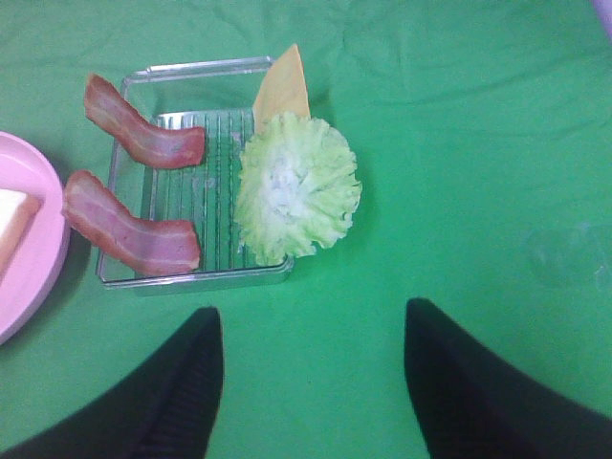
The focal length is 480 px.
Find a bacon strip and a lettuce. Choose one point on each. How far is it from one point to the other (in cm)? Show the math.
Bacon strip: pixel (158, 147), depth ~ 41.2 cm
Lettuce: pixel (300, 188), depth ~ 33.5 cm
Offset across the image ~ 12.9 cm
Depth offset = 41.2 - 33.5 = 7.7 cm
Distance = sqrt(offset across the image**2 + depth offset**2) = sqrt(12.9**2 + 7.7**2) = 15.0 cm
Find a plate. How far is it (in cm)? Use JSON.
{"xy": [29, 279], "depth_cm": 36.5}
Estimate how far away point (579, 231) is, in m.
0.372
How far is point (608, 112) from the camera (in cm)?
42.1
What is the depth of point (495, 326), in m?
0.343
